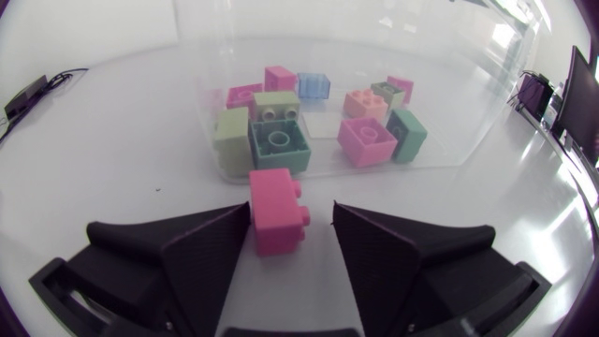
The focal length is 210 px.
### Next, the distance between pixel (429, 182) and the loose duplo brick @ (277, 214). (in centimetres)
About 13.6 cm apart.

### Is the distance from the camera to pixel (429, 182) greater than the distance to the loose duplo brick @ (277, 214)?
yes

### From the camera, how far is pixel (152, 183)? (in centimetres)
Maybe 12.6 cm.

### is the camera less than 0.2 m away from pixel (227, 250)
yes

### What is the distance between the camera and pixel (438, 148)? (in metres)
0.148 m from the camera.

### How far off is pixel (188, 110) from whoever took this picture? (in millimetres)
The depth is 198 mm.

